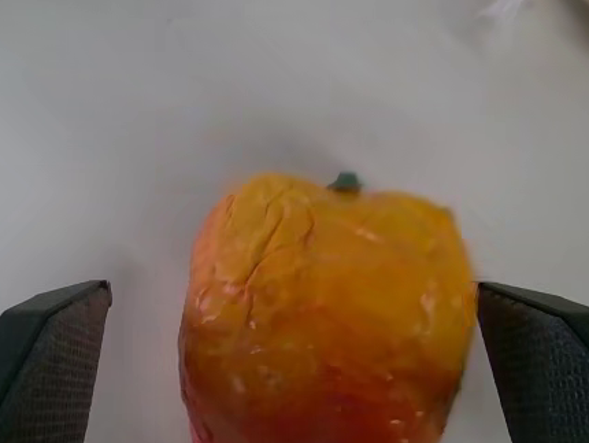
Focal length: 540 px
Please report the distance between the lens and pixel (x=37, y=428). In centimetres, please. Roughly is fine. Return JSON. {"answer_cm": 6}
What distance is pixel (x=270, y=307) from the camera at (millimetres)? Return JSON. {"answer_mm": 77}
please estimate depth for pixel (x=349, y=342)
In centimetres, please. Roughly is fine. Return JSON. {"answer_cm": 8}
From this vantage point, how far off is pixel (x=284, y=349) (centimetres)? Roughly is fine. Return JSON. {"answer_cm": 8}
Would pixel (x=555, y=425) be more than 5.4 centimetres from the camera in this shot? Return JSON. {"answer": true}
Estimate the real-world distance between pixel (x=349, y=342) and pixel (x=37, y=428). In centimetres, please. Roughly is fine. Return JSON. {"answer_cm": 4}
